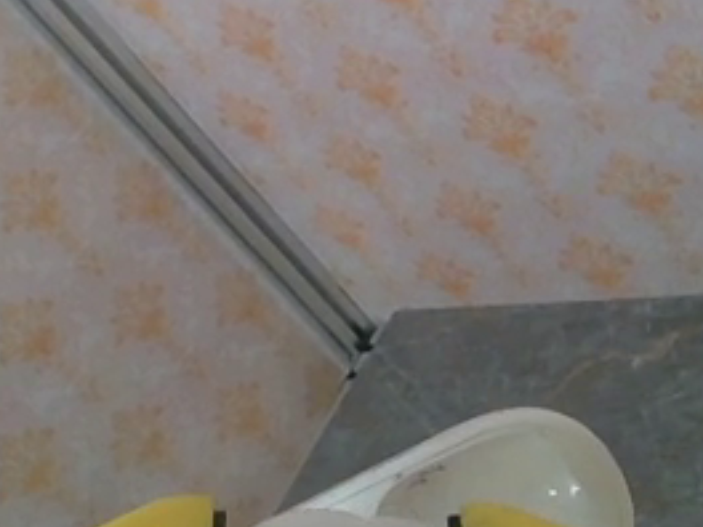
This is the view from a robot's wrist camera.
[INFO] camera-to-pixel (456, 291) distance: 83 cm
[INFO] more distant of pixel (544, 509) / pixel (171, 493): Pixel (171, 493)
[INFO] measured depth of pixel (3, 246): 76 cm
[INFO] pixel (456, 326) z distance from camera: 83 cm
